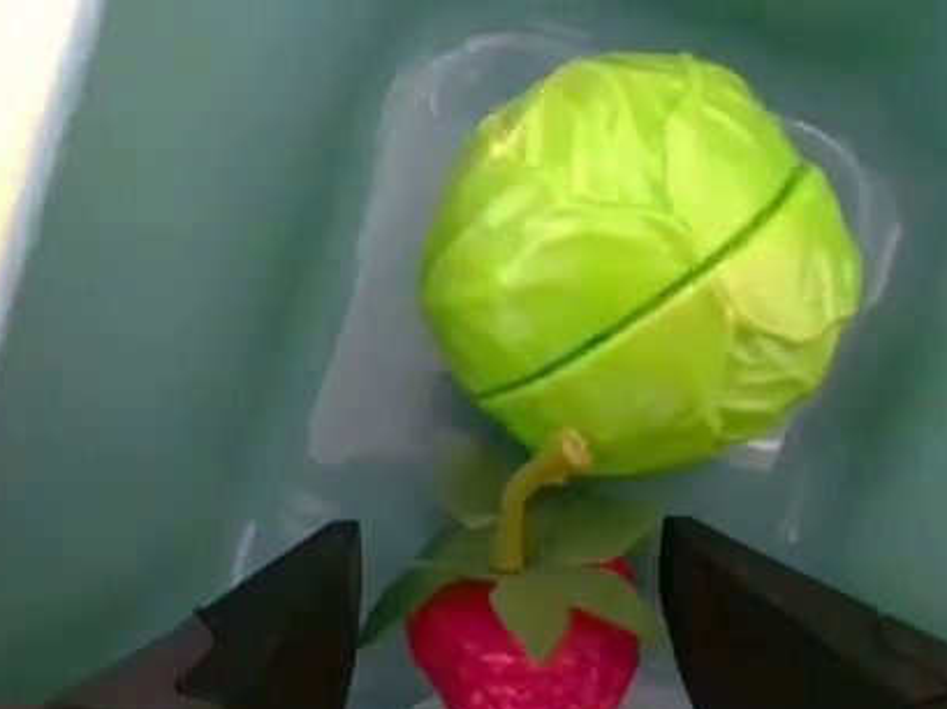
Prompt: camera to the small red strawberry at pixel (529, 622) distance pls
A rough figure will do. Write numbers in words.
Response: ninety millimetres

